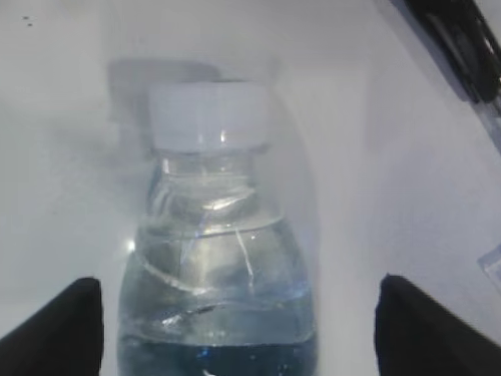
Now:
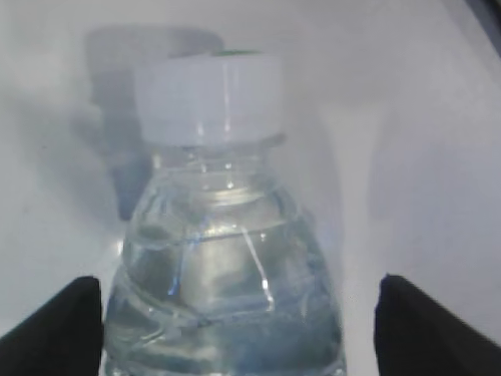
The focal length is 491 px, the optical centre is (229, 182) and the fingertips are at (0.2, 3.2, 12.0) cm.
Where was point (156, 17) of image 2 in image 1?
[168, 51]
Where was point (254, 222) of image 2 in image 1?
[244, 222]
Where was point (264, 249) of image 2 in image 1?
[252, 246]
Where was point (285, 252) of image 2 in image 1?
[270, 249]
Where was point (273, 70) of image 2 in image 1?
[260, 95]
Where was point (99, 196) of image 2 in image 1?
[117, 195]
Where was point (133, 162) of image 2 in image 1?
[146, 167]
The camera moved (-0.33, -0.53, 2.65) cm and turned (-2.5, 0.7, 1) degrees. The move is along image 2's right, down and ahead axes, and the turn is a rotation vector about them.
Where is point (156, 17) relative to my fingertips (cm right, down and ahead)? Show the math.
In image 1: (168, 51)
Lens distortion: small
Without the rotation = (168, 51) rotated by (2.5, -0.7, -1) degrees = (159, 29)
Disparity in y = 29 − 17 = 12 px
Pixels from centre = 29 − 182 = -153 px
Depth = (focal length × move down − pixels from centre × move ahead) ÷ disparity = (491 × (-0.53) − (-153) × 2.65) ÷ 12 = (-260.23 − (-405.45)) ÷ 12 = 145.22 ÷ 12 = 12.1 cm
Right of the camera = (x − centre x) × depth ÷ focal length = (156 − 229) × 12.1 ÷ 491 = -1.8 cm
Down from the camera = (y − centre y) × depth ÷ focal length = (17 − 182) × 12.1 ÷ 491 = -4.1 cm
From the fingertips = (right, down, depth) − fingertips = (-1.8, -4.1, 12.1) − (0.2, 3.2, 12.0) = (-2.0, -7.3, 0.1) cm
Between the fingers? no
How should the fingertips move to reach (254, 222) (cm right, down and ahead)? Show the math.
In image 1: (244, 222)
Lens distortion: small
Without the rotation = (244, 222) rotated by (2.5, -0.7, -1) degrees = (238, 200)
Disparity in y = 200 − 222 = -22 px
Pixels from centre = 200 − 182 = 18 px
Depth = (focal length × move down − pixels from centre × move ahead) ÷ disparity = (491 × (-0.53) − 18 × 2.65) ÷ (-22) = (-260.23 − 47.7) ÷ (-22) = -307.93 ÷ (-22) = 14.0 cm
Right of the camera = (x − centre x) × depth ÷ focal length = (254 − 229) × 14.0 ÷ 491 = 0.7 cm
Down from the camera = (y − centre y) × depth ÷ focal length = (222 − 182) × 14.0 ÷ 491 = 1.1 cm
From the fingertips = (right, down, depth) − fingertips = (0.7, 1.1, 14.0) − (0.2, 3.2, 12.0) = (0.5, -2.1, 2.0) cm
Between the fingers? no
